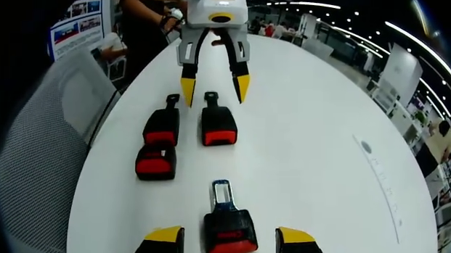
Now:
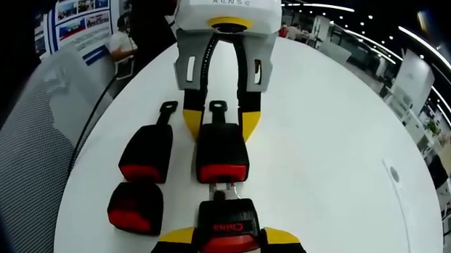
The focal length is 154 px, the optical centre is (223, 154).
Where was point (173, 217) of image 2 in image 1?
[184, 168]
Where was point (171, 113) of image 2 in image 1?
[175, 102]
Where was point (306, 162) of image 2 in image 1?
[280, 132]
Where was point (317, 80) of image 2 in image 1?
[296, 74]
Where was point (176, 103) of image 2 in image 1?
[178, 95]
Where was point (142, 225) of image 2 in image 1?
[163, 170]
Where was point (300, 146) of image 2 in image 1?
[276, 122]
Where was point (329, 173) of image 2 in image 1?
[300, 140]
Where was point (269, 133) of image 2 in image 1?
[251, 113]
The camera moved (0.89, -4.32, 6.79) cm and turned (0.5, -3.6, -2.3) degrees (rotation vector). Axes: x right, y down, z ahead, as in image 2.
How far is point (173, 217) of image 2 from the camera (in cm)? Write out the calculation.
In image 1: (184, 168)
Lens distortion: too large to triangulate
Estimated depth ≈ 13.7 cm
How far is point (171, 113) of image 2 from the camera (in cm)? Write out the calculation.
In image 1: (175, 102)
Lens distortion: small
Corrected for the turn = (175, 102) rotated by (-0.5, 3.6, 2.3) degrees = (188, 103)
Shift in x = 188 − 171 = 17 px
Pixels from centre = 188 − 223 = -35 px
Depth = (focal length × move right − pixels from centre × move ahead) ÷ shift = (154 × 0.89 − (-35) × 6.79) ÷ 17 = (137.06 − (-237.65)) ÷ 17 = 374.71 ÷ 17 = 22.0 cm
